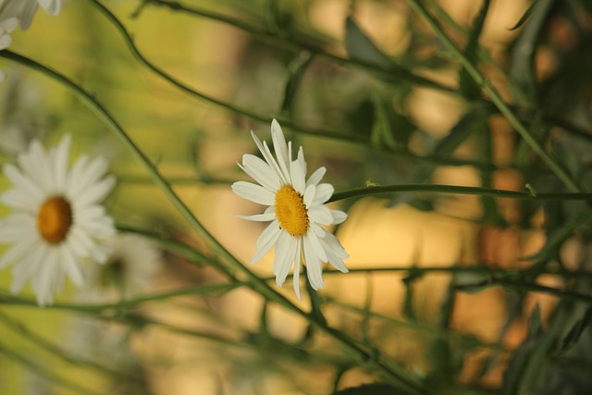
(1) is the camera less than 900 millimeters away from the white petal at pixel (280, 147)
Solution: Yes
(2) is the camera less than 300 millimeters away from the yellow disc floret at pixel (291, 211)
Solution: No
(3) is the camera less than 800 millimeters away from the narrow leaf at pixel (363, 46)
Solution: Yes
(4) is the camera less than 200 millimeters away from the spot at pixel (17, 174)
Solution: No
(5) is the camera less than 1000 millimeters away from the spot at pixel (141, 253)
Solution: Yes
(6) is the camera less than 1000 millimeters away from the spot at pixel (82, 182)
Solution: Yes
